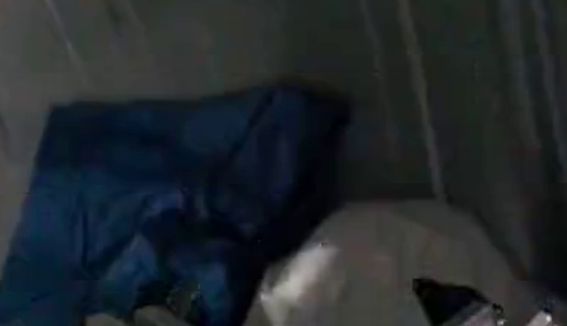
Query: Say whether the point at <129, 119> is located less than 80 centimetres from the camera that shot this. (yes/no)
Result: Yes.
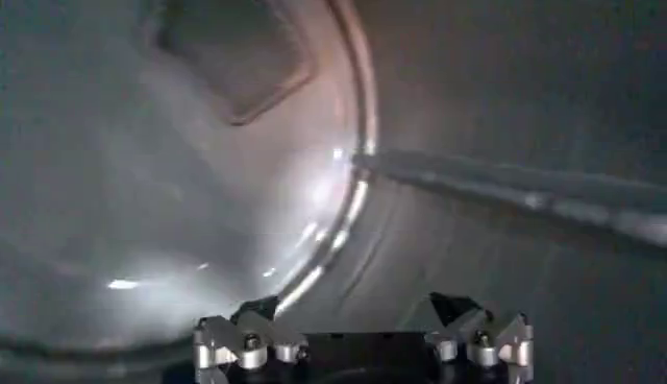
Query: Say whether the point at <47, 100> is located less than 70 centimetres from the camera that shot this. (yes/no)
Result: Yes.
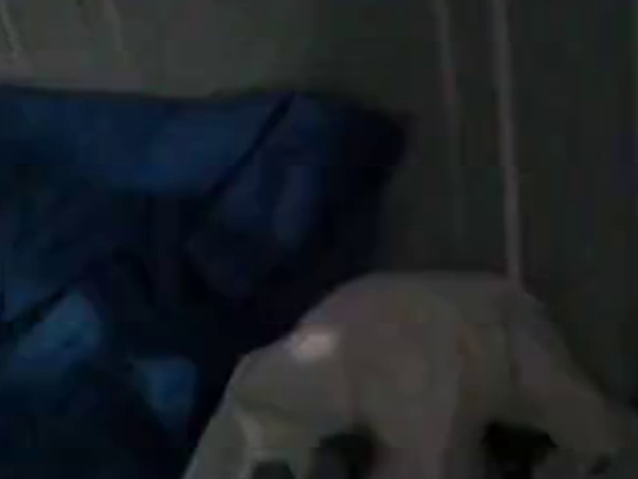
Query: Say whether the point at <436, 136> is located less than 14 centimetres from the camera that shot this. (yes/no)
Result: No.
